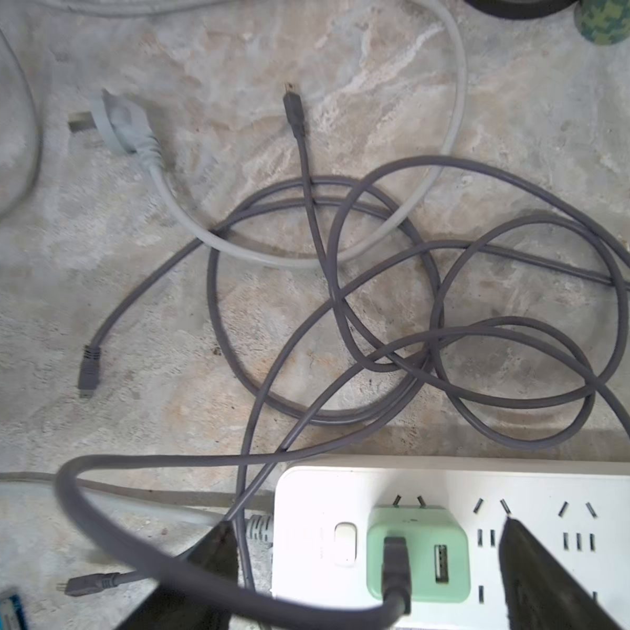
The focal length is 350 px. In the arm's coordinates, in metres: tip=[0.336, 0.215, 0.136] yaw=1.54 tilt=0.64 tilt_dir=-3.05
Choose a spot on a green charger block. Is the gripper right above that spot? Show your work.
Green charger block: pixel (433, 534)
Where the gripper would land: (380, 468)
Gap right in the picture ~ 0.023 m
Gap up in the picture ~ -0.015 m
Picture right, in the arm's axes = (cos(yaw), sin(yaw)) = (cos(1.54), sin(1.54)) = (0.031, 1.000)
Picture up, in the arm's axes = (-sin(yaw), cos(yaw)) = (-1.000, 0.031)
Move = gap right * picture right + gap up * picture up = 0.023 * (0.031, 1.000) + (-0.015) * (-1.000, 0.031) = (0.016, 0.023) m
New position = tip + move = (0.336, 0.215) + (0.016, 0.023) = (0.352, 0.238) m
Length of the move = sqrt(0.016**2 + 0.023**2) = 0.028 m
Lined up (within 0.02 m)? 0.028 >= 0.02, so no
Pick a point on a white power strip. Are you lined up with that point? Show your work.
White power strip: pixel (580, 504)
Where the gripper would land: (380, 468)
Gap right in the picture ~ 0.101 m
Gap up in the picture ~ -0.014 m
Picture right, in the arm's axes = (cos(yaw), sin(yaw)) = (cos(1.54), sin(1.54)) = (0.031, 1.000)
Picture up, in the arm's axes = (-sin(yaw), cos(yaw)) = (-1.000, 0.031)
Move = gap right * picture right + gap up * picture up = 0.101 * (0.031, 1.000) + (-0.014) * (-1.000, 0.031) = (0.017, 0.101) m
New position = tip + move = (0.336, 0.215) + (0.017, 0.101) = (0.353, 0.316) m
Length of the move = sqrt(0.017**2 + 0.101**2) = 0.102 m
Lined up (within 0.02 m)? 0.102 >= 0.02, so no
